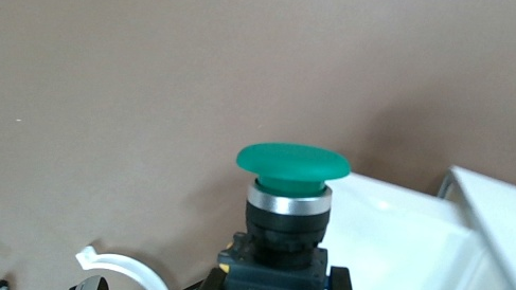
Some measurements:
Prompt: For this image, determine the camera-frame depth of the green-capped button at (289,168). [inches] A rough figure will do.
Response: 5 inches

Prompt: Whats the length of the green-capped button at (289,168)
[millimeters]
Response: 36 millimeters

